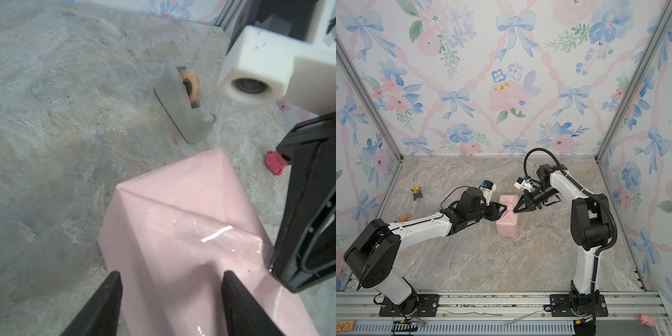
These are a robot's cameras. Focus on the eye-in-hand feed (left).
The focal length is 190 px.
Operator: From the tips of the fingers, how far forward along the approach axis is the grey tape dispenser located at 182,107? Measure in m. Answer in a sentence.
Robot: Measured along the approach axis, the fingertips are short of the grey tape dispenser located at 182,107 by 0.240 m.
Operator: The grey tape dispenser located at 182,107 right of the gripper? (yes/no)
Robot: Yes.
